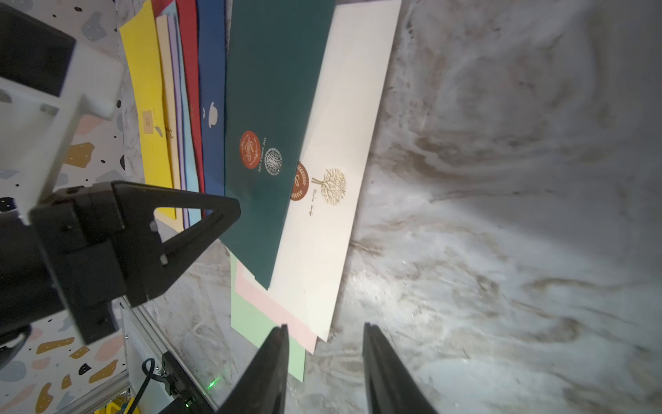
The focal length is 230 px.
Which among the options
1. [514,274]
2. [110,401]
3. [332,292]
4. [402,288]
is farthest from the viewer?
[110,401]

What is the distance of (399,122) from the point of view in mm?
138

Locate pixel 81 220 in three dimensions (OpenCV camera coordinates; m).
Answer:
(-0.116, 0.006, 0.110)

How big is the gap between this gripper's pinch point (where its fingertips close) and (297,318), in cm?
13.1

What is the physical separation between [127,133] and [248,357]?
13.93 inches

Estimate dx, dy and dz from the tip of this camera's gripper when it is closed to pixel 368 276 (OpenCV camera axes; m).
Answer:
(0.030, -0.003, 0.072)

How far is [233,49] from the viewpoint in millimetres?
199

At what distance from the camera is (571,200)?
10.4 cm

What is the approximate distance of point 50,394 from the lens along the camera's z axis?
48.5cm

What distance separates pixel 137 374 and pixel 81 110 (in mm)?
658

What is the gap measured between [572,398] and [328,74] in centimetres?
21.5

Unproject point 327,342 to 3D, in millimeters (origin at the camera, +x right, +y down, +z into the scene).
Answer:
(1, 109, 200)

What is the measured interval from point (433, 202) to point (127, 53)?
40.2cm

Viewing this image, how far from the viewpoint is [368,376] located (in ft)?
0.280

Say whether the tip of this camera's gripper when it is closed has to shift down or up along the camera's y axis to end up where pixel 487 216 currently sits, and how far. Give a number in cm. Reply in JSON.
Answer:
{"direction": "up", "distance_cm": 4.6}

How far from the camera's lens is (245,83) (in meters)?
0.198

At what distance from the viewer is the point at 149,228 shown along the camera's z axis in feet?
0.447

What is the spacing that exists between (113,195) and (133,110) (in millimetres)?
294

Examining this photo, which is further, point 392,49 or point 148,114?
point 148,114

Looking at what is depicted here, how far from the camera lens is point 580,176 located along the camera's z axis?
0.101m

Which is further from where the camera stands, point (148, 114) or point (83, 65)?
point (148, 114)

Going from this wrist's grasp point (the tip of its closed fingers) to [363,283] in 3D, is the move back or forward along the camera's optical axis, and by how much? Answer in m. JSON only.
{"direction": "forward", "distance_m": 0.076}

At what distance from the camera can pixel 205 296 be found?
305 mm

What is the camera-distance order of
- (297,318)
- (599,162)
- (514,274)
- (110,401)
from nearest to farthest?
(599,162), (514,274), (297,318), (110,401)

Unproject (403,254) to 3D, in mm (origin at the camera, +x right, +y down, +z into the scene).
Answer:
(50, 29, 151)

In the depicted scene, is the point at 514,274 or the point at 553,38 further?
the point at 514,274

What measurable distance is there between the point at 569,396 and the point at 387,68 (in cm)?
18.7
